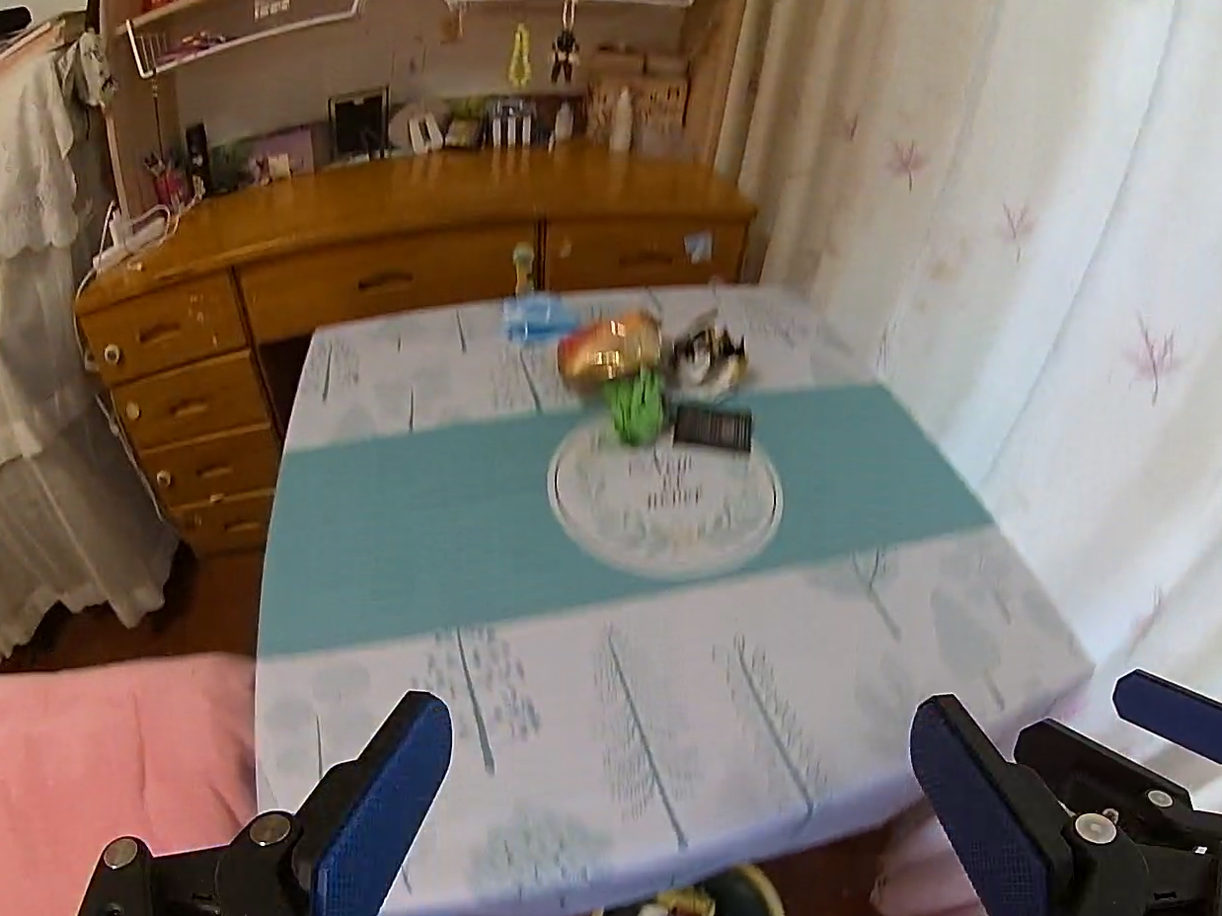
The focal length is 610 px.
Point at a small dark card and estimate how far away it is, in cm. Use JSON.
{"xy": [701, 426], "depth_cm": 63.7}
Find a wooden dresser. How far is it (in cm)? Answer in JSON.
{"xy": [196, 333], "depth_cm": 82.5}
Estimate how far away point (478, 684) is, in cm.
41.8
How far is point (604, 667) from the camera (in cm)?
44.2
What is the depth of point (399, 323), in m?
0.726
